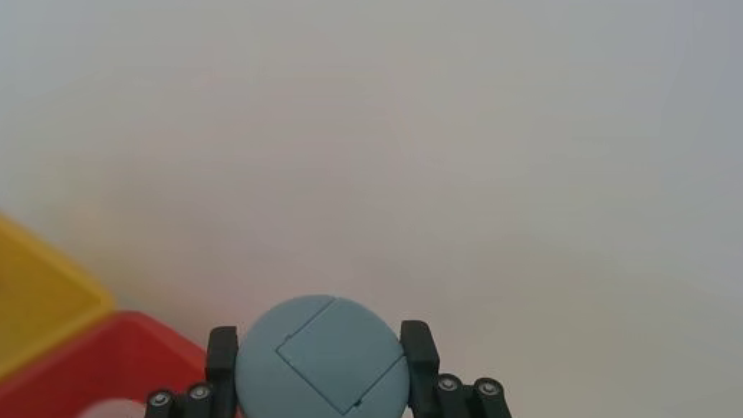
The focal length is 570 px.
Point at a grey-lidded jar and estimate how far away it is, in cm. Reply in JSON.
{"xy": [318, 369], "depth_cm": 15.1}
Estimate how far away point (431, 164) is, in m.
0.309
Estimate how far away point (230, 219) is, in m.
0.415
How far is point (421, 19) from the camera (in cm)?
28.7
